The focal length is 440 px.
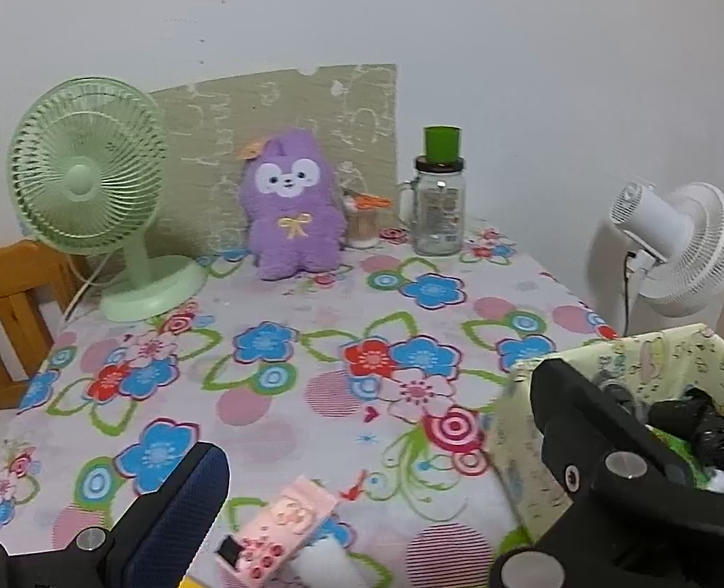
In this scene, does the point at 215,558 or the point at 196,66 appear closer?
the point at 215,558

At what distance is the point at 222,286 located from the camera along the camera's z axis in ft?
1.988

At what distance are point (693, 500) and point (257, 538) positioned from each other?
280mm

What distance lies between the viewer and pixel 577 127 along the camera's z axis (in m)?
0.733

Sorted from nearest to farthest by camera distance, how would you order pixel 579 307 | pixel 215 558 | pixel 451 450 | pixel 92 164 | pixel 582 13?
pixel 215 558, pixel 451 450, pixel 92 164, pixel 579 307, pixel 582 13

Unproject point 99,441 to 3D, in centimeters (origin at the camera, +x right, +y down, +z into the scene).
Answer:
(-25.6, 13.4, 34.8)

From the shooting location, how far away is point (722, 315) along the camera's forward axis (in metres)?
1.025

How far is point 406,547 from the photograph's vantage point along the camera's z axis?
0.257 m

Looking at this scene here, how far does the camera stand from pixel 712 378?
0.873 ft

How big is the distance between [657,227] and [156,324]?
0.827m

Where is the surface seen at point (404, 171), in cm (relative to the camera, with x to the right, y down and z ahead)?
(7.0, -20.9, 72.2)

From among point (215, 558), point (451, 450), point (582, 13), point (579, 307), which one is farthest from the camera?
point (582, 13)

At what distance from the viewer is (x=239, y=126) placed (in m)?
0.633

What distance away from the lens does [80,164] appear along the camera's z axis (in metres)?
0.395

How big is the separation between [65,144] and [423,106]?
0.536 meters

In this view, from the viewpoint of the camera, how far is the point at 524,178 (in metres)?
0.767

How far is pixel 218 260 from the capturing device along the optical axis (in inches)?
26.81

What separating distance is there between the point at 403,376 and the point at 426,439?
83 mm

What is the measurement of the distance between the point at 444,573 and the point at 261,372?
26.7 centimetres

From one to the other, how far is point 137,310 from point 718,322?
4.933 ft

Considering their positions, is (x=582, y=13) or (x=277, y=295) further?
(x=582, y=13)

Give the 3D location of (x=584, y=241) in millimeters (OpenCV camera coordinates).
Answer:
(479, -120, 860)

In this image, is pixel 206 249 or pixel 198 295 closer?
pixel 198 295
